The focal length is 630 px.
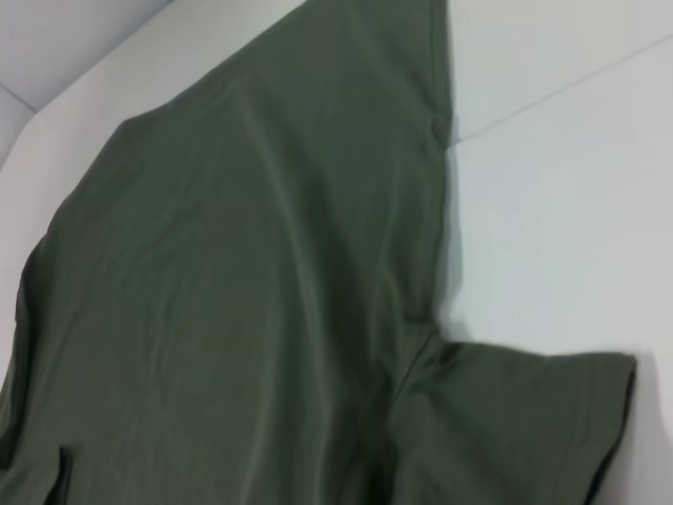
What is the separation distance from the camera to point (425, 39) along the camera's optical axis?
0.465 meters

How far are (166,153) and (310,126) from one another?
226 mm

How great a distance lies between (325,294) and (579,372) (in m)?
0.154

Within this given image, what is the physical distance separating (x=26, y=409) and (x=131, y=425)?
0.537 ft

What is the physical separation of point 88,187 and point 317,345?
50.1 cm

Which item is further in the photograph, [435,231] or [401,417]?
[435,231]

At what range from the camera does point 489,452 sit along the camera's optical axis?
10.45 inches

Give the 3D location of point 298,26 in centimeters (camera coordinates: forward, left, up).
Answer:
(62.4, 4.3, 22.3)

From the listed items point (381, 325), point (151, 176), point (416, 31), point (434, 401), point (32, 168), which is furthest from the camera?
point (32, 168)

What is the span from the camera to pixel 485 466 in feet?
0.864

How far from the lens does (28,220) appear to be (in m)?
0.832

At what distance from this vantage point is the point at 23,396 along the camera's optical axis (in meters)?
0.551

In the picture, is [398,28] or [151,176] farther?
[151,176]

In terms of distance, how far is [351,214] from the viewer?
400mm

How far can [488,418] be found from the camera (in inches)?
10.79

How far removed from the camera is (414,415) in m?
0.292

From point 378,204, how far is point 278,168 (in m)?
0.134

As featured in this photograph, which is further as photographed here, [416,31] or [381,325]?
[416,31]

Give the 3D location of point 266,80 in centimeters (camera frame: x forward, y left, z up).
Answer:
(60.1, 7.1, 16.5)

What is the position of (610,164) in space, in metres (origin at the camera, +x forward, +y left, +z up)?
(0.306, -0.127, 0.043)

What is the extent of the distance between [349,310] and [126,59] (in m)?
0.760

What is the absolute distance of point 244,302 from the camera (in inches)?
16.63

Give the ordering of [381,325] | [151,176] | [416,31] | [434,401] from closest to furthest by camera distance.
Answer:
1. [434,401]
2. [381,325]
3. [416,31]
4. [151,176]
